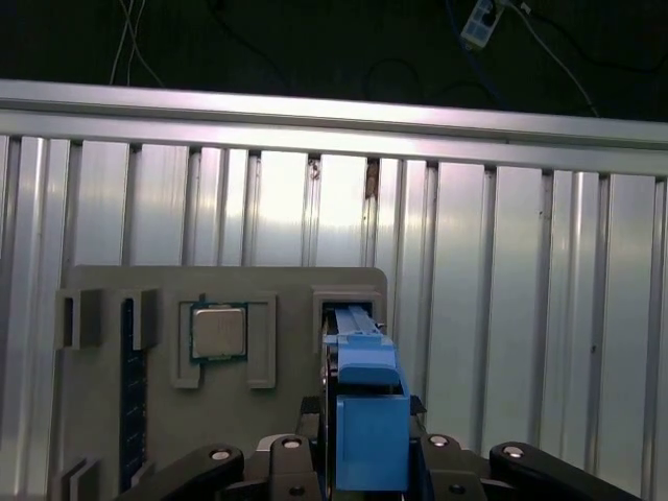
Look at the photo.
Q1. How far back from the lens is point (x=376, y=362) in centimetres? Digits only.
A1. 12.4

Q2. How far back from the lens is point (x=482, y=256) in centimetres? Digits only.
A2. 28.2

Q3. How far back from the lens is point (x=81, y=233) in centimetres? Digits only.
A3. 27.5

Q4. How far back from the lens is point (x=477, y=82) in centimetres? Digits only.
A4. 112.2

